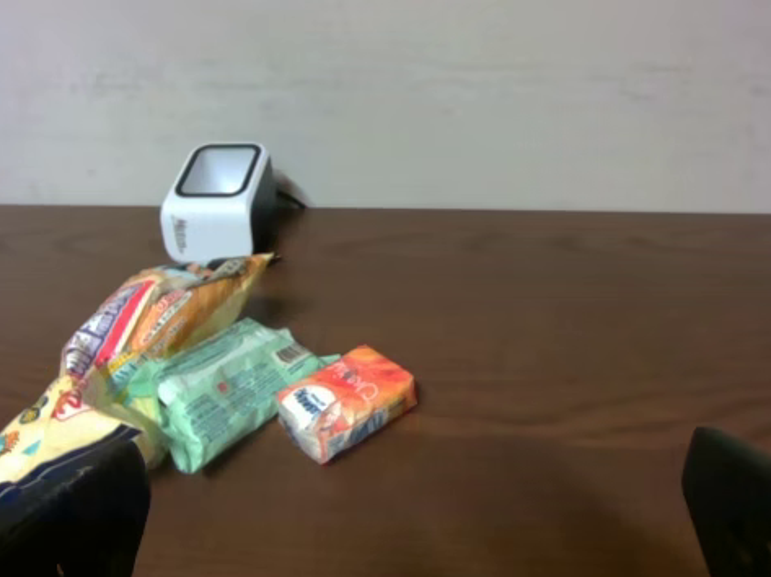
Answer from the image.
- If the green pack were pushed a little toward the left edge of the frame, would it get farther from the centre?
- Yes.
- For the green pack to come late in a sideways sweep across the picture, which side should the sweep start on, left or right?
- Right.
